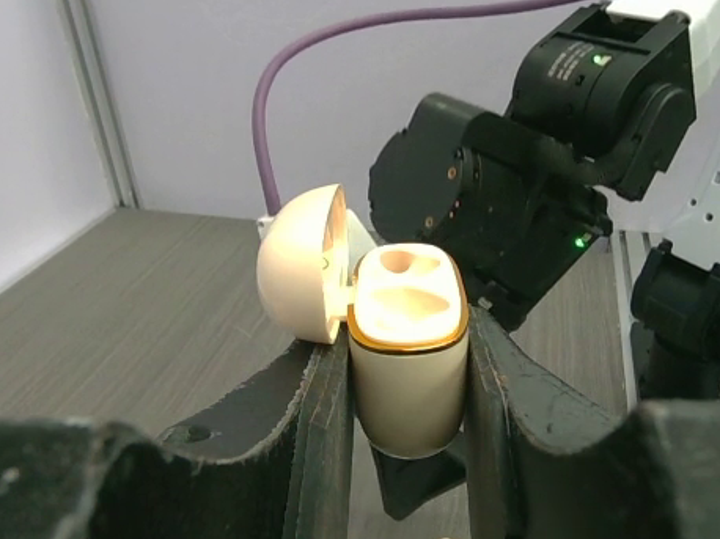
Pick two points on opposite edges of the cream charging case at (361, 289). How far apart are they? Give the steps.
Actual size ≈ 5.0 cm
Opposite edges: (291, 203), (461, 412)
Apparent size = sqrt((461 - 291)^2 + (412 - 203)^2) = 269 px
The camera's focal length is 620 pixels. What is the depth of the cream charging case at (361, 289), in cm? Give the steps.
Depth = focal length * actual size / apparent size = 620 * 5.0 / 269 = 11.5 cm
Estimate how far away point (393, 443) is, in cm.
11.6
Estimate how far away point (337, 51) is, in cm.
77.1
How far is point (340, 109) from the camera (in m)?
0.807
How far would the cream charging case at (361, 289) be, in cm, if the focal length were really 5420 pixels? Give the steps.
Depth = focal length * actual size / apparent size = 5420 * 5.0 / 269 = 100.7 cm
